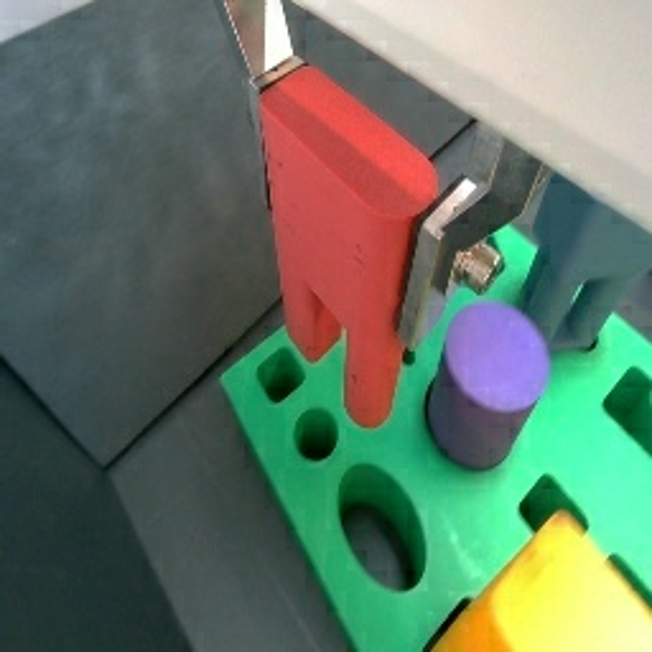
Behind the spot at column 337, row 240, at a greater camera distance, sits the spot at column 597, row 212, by 0.04m.
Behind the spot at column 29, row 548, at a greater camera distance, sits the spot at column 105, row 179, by 0.10m.
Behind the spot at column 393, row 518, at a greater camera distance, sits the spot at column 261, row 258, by 0.08m.
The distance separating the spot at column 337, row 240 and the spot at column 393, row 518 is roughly 0.17m.
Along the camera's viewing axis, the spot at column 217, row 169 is 0.32m out.
